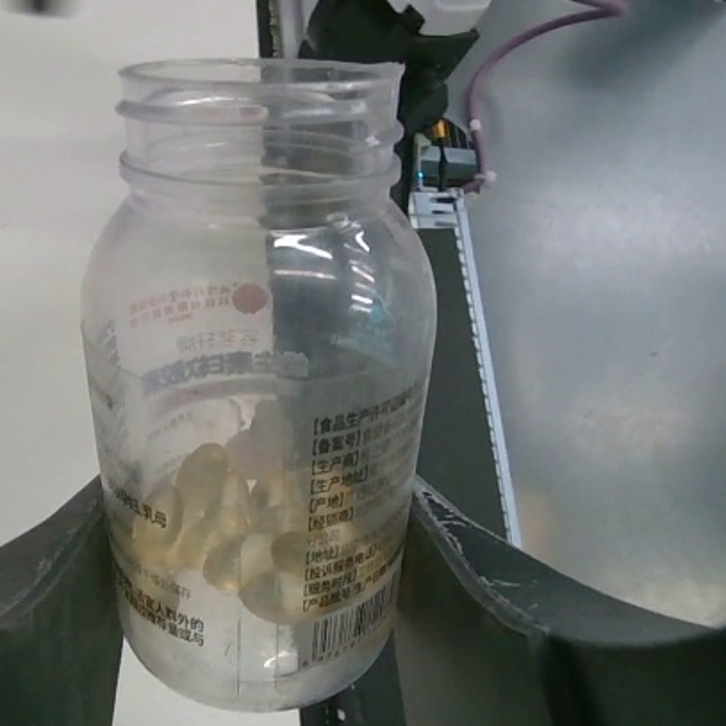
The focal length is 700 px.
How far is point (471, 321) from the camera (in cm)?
48.8
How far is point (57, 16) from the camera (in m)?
0.515
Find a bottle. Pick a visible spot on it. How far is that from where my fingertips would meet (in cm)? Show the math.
Where the fingertips would meet: pixel (262, 473), depth ≈ 14.9 cm
Bottle: pixel (259, 295), depth ≈ 8.8 cm
Forward = object depth - fingertip depth = 8.8 - 14.9 = -6.1 cm
Right of the fingertips ≈ 0.0 cm
Down from the fingertips ≈ -3.0 cm
Straight-line distance = √(forward² + right² + down²) = √((-6.1)² + 0.0² + (-3.0)²) = 6.8 cm
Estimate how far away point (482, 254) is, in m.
0.511
